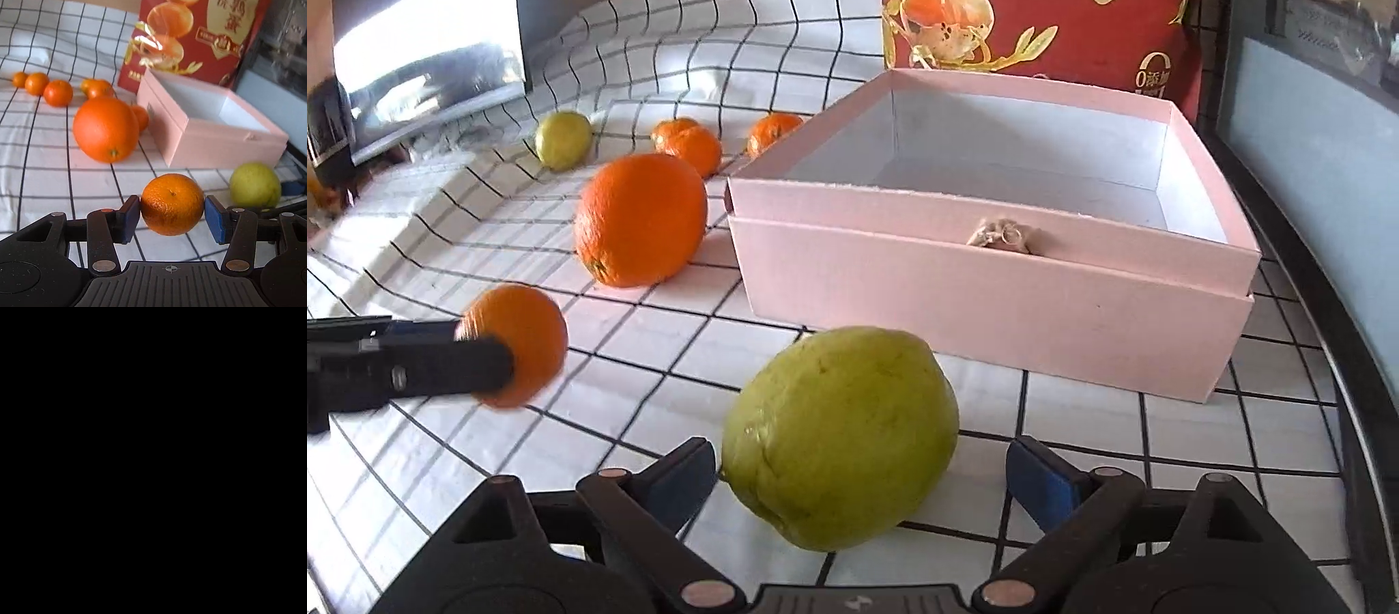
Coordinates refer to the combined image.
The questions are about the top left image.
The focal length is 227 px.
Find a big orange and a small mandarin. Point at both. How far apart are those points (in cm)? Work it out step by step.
Big orange: pixel (106, 130), depth: about 20.7 cm
Small mandarin: pixel (172, 204), depth: about 12.7 cm
Gap across the image: about 7.7 cm
Depth gap = 20.7 - 12.7 = 8.0 cm
Straight-line distance = sqrt(gap across the image^2 + depth gap^2) = sqrt(7.7^2 + 8.0^2) = 11.1 cm
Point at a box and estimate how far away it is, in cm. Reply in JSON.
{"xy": [218, 133], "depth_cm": 27.1}
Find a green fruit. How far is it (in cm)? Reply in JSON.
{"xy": [255, 184], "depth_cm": 22.2}
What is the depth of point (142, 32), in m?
0.410
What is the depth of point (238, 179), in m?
0.234
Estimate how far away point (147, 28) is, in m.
0.403
